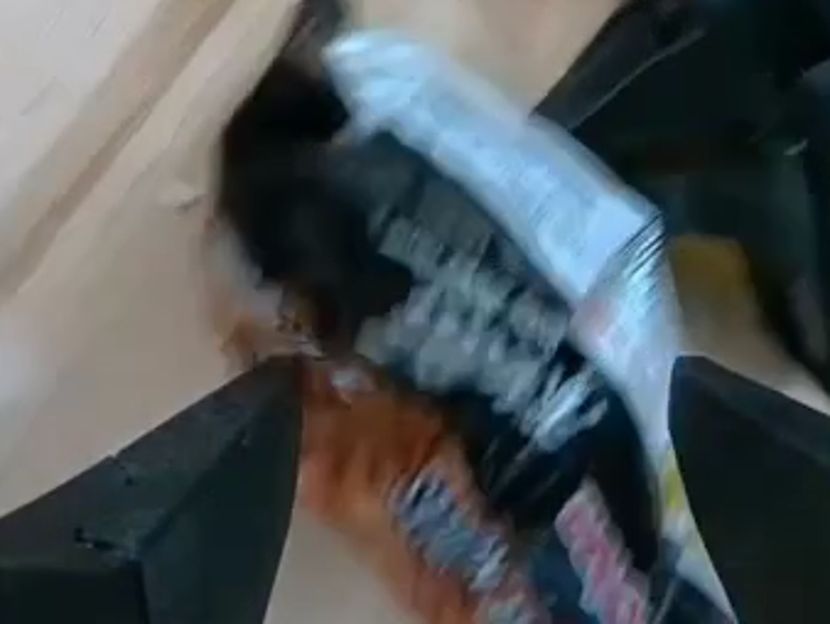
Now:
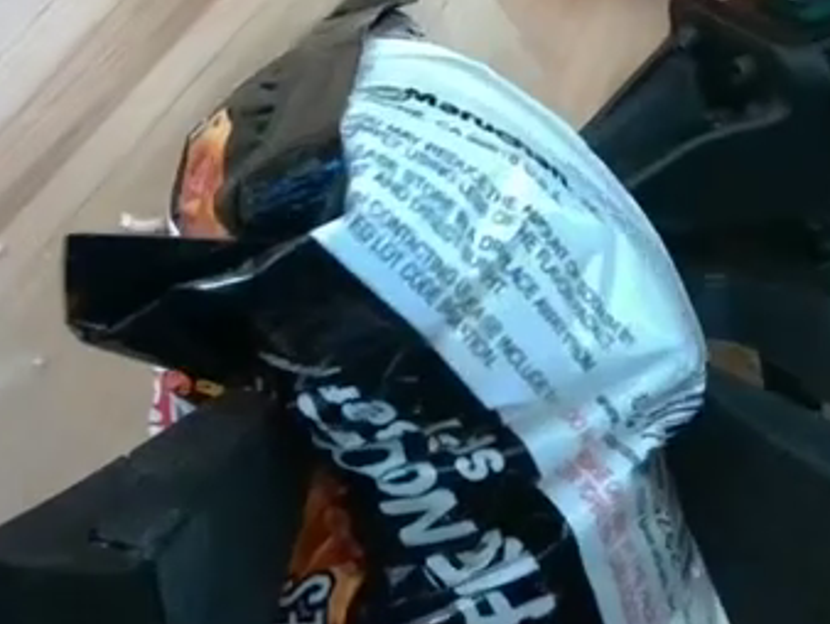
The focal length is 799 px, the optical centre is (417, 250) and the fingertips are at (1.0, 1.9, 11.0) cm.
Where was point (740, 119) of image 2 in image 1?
[672, 43]
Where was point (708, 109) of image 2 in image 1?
[653, 44]
